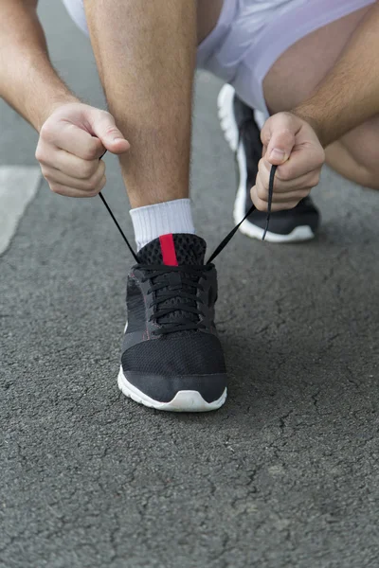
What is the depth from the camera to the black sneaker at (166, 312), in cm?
155.5
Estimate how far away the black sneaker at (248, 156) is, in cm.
196.4
